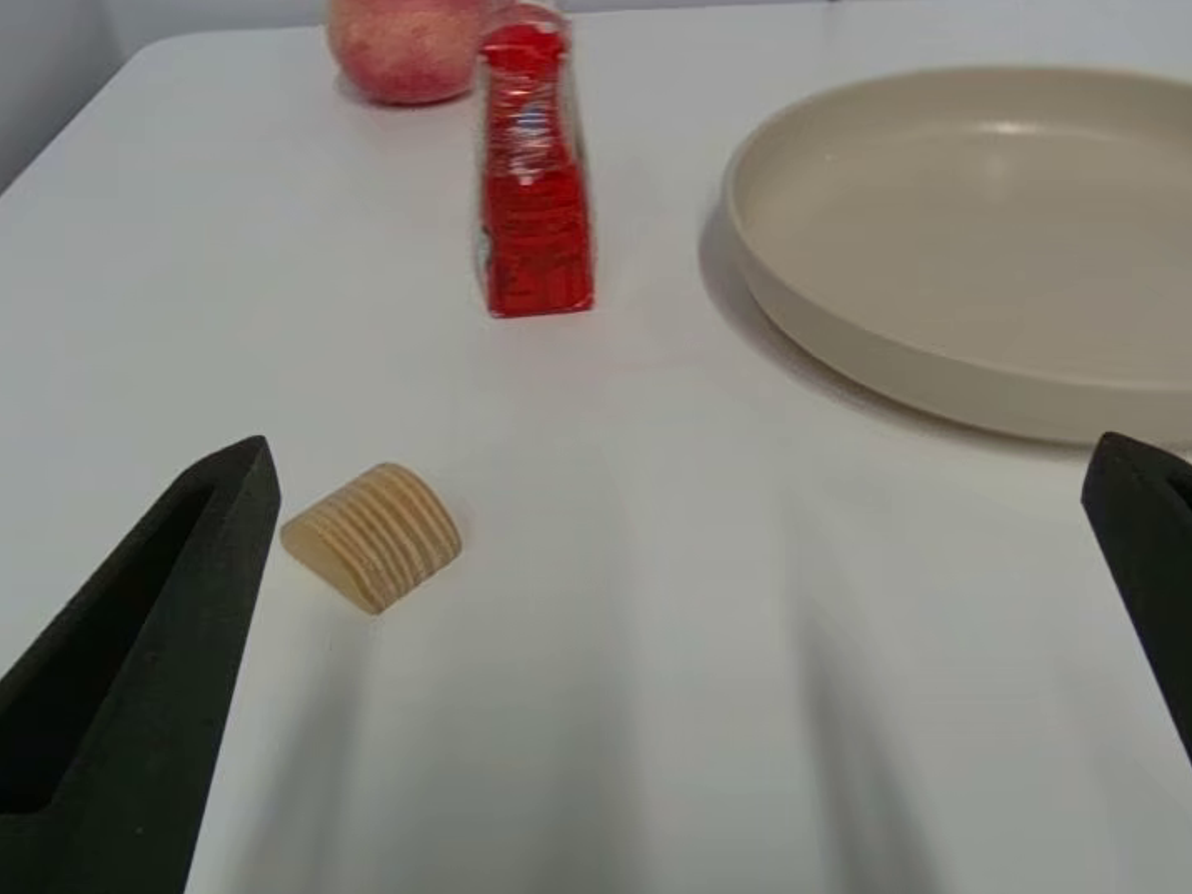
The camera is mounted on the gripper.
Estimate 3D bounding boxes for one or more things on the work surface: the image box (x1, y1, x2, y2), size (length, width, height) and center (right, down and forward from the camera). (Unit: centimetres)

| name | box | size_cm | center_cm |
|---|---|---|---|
| ridged wooden block | [280, 464, 462, 615] | [3.2, 3.1, 1.6] | [-5.5, 2.2, 26.4] |

